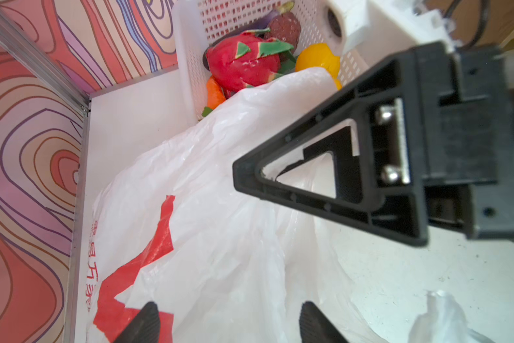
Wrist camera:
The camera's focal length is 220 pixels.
1. Of the two ends of the x-interval covering the orange carrot seen at 215,93 and the yellow lemon seen at 317,60, which, right or left, is set by the orange carrot seen at 215,93?
[A] right
[B] left
[B] left
2. If I want to set a napkin beside the yellow lemon seen at 317,60 on the side facing the orange carrot seen at 215,93, which side of the yellow lemon seen at 317,60 is that in the image, left or right?
[A] right
[B] left
[B] left
